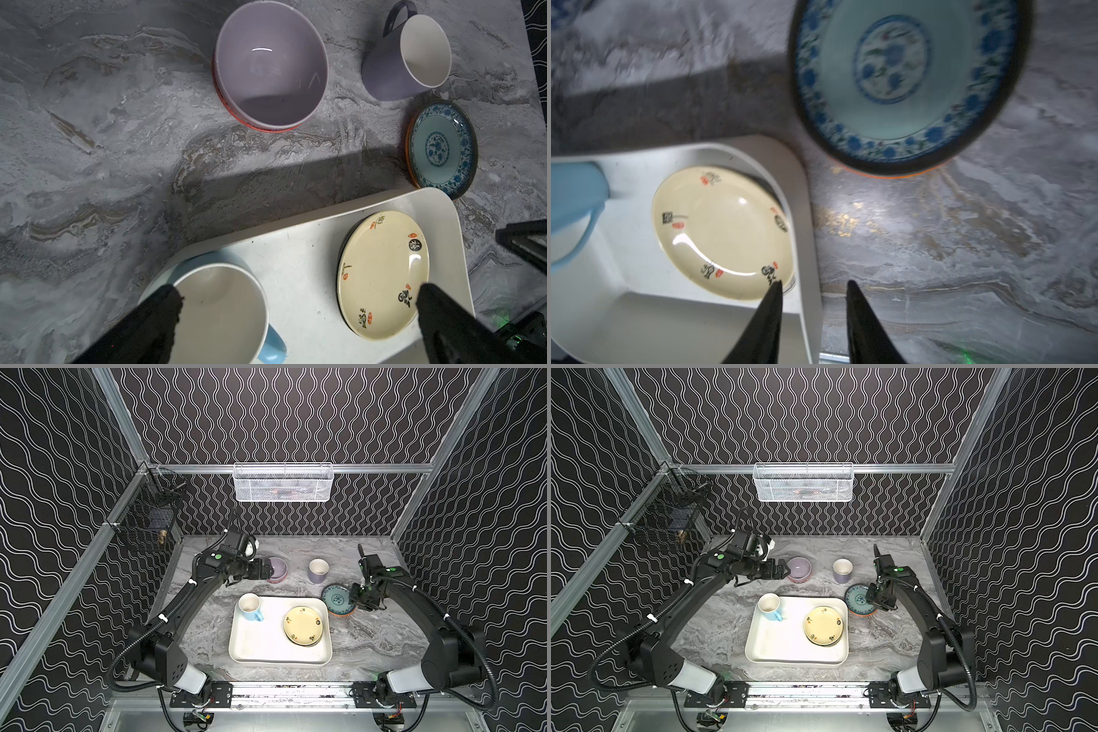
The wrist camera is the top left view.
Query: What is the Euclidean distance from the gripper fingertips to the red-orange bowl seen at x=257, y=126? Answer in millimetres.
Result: approx. 179 millimetres
